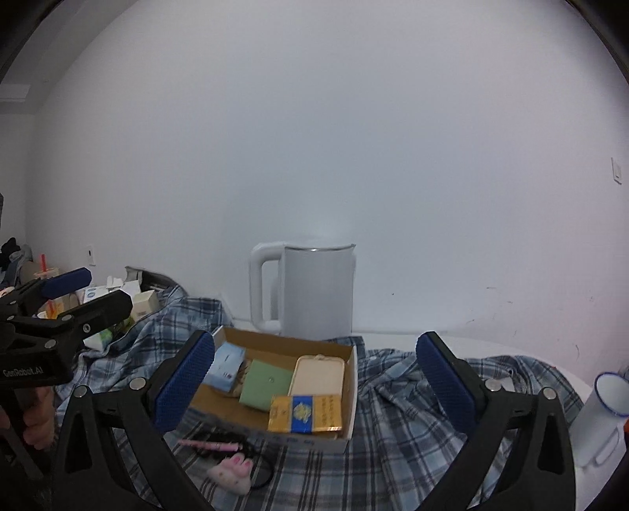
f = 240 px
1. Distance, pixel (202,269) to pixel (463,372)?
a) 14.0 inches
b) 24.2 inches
b
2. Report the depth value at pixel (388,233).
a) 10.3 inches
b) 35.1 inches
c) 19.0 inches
c
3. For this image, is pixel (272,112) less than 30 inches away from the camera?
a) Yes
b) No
a
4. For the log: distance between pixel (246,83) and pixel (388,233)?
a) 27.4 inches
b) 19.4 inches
b
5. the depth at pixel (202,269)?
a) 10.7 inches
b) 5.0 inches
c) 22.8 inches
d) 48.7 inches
c
